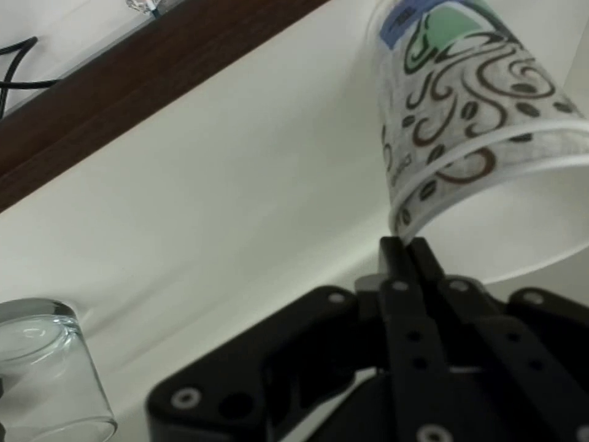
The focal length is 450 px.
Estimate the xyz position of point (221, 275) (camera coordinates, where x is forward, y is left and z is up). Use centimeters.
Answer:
(37.9, 6.0, -4.6)

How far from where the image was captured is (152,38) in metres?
0.232

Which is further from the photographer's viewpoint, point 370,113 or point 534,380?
point 370,113

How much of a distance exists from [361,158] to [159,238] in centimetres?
15.4

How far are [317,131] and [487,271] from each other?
136 millimetres

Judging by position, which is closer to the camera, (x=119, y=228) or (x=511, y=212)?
(x=511, y=212)

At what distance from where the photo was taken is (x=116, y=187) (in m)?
0.243

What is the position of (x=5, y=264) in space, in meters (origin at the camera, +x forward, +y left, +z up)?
(0.249, 0.153, -0.023)

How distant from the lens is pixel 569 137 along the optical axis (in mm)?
142

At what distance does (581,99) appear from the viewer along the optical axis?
0.385 metres

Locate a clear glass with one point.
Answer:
(29, 368)

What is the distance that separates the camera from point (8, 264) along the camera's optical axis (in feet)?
0.817

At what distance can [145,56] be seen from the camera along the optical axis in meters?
0.230

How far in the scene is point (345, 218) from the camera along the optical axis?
40.8 cm

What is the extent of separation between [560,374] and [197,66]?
0.197m

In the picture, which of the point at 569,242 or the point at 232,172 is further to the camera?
the point at 232,172

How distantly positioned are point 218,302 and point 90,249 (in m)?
0.166

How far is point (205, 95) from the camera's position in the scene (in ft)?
0.734

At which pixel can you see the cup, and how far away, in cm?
(537, 221), 19.6 cm
